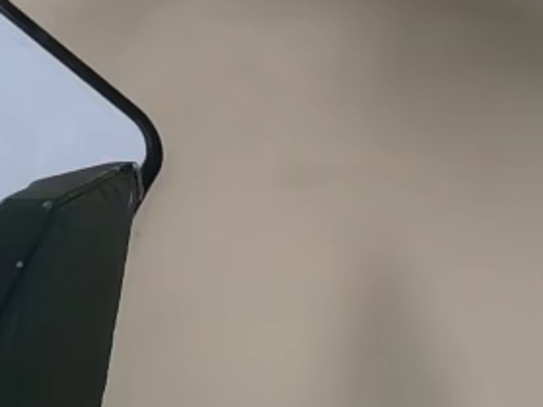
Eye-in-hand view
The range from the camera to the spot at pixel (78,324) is 8 centimeters.
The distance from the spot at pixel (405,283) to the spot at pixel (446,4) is 16 centimeters.
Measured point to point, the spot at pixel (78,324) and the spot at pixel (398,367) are 12 centimeters apart.
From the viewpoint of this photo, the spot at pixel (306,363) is 19 centimeters away.
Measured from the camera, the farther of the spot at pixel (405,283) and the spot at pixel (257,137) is the spot at pixel (257,137).
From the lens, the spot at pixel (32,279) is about 7 centimeters away.
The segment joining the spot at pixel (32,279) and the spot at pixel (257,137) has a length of 19 centimeters.
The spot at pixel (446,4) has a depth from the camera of 32 centimeters.
